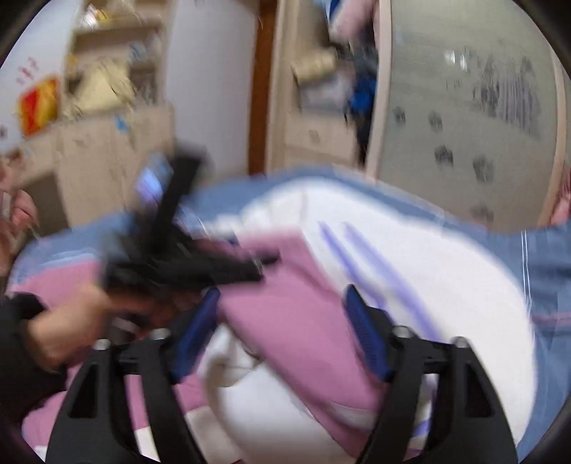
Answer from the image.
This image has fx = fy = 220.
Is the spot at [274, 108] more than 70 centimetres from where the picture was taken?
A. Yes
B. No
A

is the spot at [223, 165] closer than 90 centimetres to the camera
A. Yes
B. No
B

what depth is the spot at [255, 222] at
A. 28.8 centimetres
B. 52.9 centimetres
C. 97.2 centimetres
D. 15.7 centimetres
A

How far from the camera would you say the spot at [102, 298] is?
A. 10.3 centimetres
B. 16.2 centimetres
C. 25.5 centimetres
A

